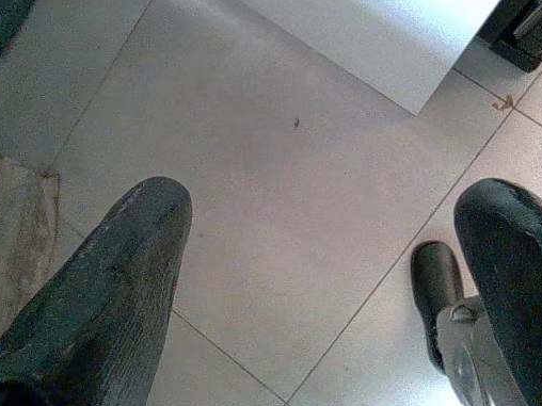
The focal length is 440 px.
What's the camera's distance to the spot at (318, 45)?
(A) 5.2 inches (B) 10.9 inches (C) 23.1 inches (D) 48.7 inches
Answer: C
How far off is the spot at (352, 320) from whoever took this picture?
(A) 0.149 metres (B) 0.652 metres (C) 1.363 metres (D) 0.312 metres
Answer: B
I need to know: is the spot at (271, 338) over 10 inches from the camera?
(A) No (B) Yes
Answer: B
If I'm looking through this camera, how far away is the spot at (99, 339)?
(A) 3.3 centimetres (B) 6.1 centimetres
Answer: B
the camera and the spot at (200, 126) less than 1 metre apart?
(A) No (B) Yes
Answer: B
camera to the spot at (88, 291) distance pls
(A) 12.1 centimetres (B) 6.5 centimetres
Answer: B
